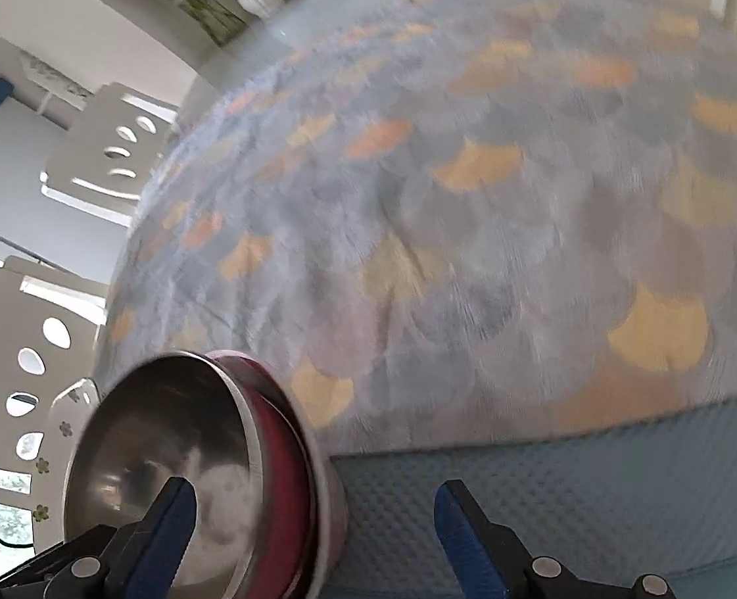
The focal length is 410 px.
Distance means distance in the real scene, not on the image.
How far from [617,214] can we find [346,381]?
0.177 m

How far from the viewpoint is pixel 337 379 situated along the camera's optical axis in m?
0.221

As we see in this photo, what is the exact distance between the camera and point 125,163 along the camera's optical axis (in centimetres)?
64.6

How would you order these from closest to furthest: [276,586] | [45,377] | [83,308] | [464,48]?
[276,586] < [464,48] < [45,377] < [83,308]

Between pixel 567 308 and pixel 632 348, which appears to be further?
pixel 567 308

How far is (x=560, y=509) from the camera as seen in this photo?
0.453ft

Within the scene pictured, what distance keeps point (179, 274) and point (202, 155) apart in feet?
0.662

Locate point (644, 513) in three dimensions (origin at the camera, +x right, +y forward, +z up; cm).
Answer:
(11.7, 11.9, -7.6)

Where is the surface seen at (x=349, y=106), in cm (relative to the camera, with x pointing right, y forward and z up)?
(-1.2, 35.4, 18.3)

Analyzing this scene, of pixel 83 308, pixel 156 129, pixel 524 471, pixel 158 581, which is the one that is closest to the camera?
pixel 158 581

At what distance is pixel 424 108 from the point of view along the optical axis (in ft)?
0.982

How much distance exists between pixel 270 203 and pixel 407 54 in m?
0.211

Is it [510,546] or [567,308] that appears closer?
[510,546]

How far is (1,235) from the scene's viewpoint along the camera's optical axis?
2.391 feet

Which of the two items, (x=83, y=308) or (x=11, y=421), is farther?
(x=83, y=308)

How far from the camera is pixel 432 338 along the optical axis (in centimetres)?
20.6

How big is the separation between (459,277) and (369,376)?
0.236 feet

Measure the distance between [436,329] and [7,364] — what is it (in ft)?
1.818

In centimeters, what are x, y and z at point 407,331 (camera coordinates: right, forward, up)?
(2.1, 21.6, -1.6)

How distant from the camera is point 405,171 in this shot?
274 mm

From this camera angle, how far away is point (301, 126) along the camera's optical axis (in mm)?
378

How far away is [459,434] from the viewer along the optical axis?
0.575ft

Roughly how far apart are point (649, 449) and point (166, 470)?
218 millimetres
